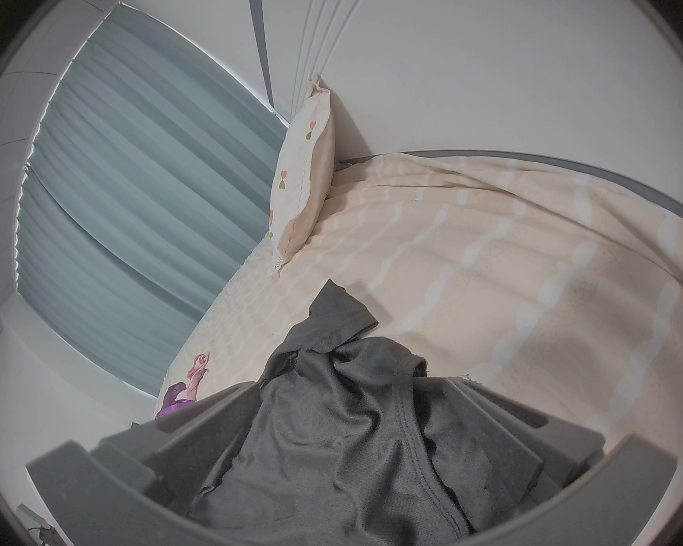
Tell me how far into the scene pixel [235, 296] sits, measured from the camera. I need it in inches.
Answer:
About 27.8 inches
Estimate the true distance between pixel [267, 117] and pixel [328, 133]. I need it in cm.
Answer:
About 109.1 centimeters
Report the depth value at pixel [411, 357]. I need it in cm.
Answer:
About 12.0 centimeters
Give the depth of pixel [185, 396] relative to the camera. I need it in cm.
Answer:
About 43.7 centimeters
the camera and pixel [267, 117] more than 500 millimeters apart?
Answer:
Yes
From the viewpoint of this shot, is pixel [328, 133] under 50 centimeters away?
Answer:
Yes
